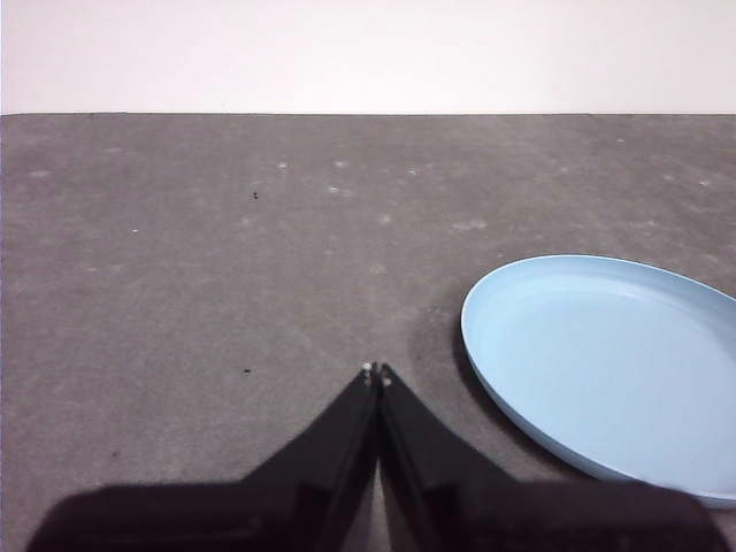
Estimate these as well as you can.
please estimate depth for the surface at [214, 62]
Tell me briefly.
From the lens, the surface at [214, 62] is about 71.0cm away.
Checking: how far is the plate at [610, 362] from the surface at [214, 62]? Use a full sentence.
The distance of the plate at [610, 362] from the surface at [214, 62] is about 63.3cm.
Please tell me the depth of the surface at [676, 358] as seen from the camera. Tell me briefly.
The surface at [676, 358] is at a depth of 32.6cm.
Give me the range from the camera to the surface at [665, 412]. Use a full sentence.
The photo places the surface at [665, 412] at a depth of 28.7cm.
Distance of the plate at [610, 362] from the lens? Use a full sentence.
The distance from the camera to the plate at [610, 362] is 32.0cm.
